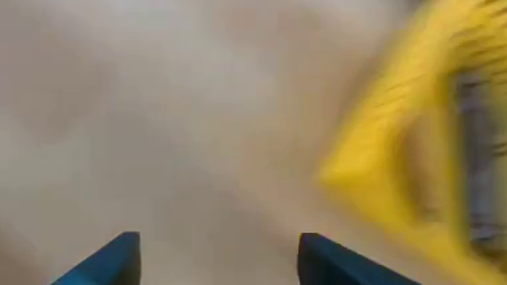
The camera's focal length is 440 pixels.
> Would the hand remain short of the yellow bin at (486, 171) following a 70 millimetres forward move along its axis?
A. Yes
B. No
A
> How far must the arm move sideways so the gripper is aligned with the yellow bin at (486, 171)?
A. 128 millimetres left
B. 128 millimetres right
B
